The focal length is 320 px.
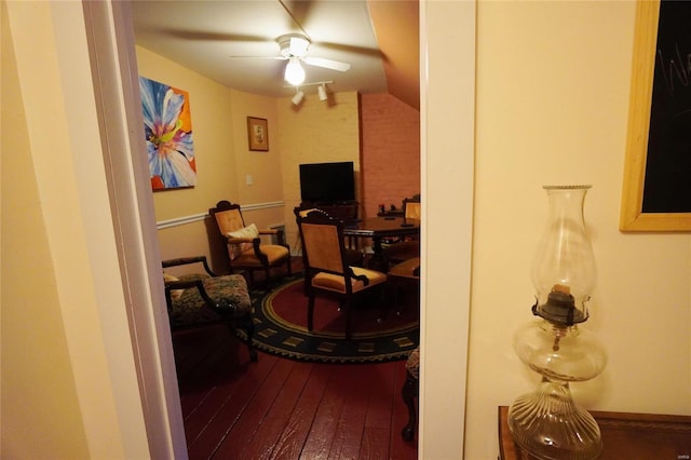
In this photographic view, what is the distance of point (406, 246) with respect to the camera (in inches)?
140

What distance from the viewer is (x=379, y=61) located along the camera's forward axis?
11.7 ft

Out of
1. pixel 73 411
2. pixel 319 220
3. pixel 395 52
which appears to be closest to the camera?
pixel 73 411

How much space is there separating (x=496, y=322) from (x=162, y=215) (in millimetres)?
3307

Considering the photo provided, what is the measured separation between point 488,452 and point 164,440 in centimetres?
97

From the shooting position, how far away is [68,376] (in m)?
1.00

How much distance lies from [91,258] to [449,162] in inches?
37.8

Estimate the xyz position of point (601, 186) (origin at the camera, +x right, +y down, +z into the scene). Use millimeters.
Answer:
(525, -90, 658)

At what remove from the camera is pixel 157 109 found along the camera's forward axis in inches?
123

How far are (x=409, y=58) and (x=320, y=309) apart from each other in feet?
8.37

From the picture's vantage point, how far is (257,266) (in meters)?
3.64

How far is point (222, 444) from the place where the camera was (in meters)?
1.62

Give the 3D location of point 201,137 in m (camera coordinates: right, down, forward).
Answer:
(-1.70, -1.09, 3.79)

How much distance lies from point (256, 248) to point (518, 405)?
10.6 feet

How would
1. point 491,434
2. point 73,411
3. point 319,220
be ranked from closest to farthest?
point 491,434, point 73,411, point 319,220

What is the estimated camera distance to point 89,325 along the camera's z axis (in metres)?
0.96

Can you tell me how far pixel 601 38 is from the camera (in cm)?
62

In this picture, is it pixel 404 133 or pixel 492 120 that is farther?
pixel 404 133

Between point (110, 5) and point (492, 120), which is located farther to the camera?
point (110, 5)

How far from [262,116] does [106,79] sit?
431 centimetres

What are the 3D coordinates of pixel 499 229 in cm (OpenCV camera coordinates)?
(34, 0, 70)

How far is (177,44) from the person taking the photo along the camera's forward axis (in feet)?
9.72

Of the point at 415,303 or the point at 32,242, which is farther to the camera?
the point at 415,303
